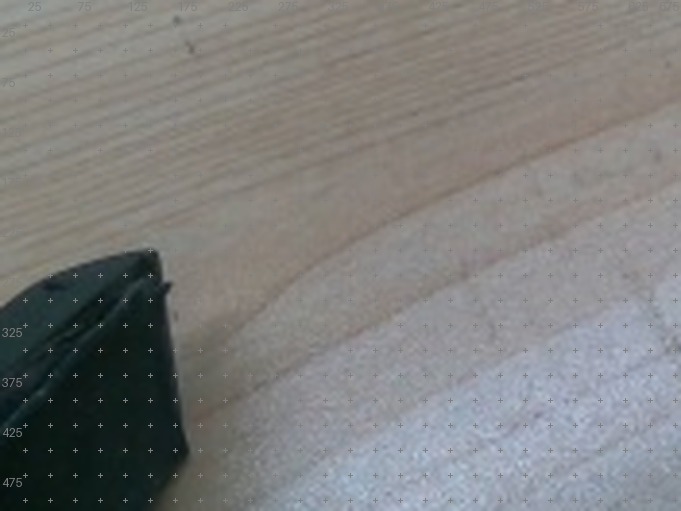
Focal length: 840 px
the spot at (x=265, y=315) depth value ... 106 millimetres
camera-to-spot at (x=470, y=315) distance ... 101 millimetres
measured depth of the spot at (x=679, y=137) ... 106 millimetres
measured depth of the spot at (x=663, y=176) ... 104 millimetres
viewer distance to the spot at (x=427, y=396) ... 98 millimetres
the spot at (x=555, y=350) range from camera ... 98 millimetres
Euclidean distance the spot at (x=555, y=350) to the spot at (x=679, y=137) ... 35 millimetres
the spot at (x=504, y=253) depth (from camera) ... 104 millimetres
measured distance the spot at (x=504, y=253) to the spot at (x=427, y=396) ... 20 millimetres
